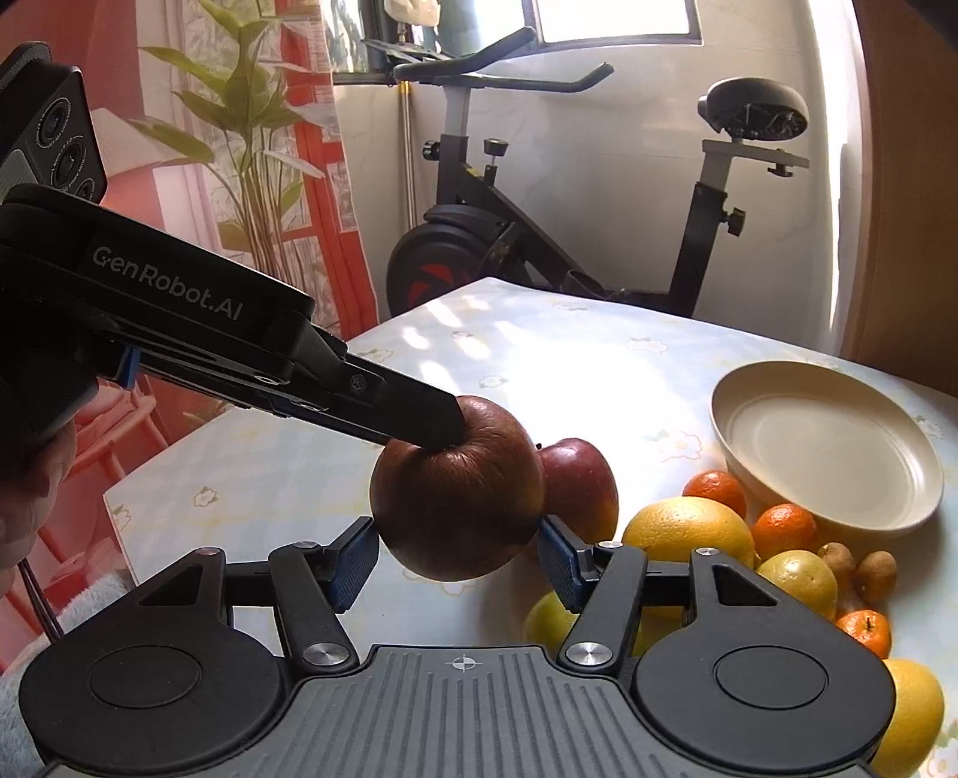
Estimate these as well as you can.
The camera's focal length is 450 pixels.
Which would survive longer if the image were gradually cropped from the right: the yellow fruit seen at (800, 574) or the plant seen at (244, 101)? the plant
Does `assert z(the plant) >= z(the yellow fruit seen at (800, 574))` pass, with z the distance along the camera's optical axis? yes
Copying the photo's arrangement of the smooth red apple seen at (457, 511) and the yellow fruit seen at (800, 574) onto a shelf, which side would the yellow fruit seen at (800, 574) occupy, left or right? right
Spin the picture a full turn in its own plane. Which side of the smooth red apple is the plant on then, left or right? left
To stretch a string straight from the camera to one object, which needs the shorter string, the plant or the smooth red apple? the smooth red apple
